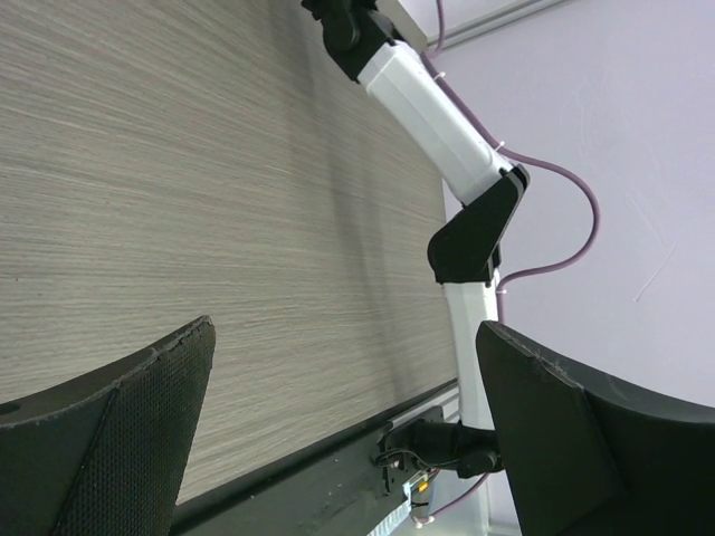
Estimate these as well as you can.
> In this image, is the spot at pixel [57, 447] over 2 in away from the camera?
yes
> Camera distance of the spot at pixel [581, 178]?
834 mm
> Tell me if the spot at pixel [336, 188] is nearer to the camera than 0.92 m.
yes
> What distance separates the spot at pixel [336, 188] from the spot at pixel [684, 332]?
623 mm
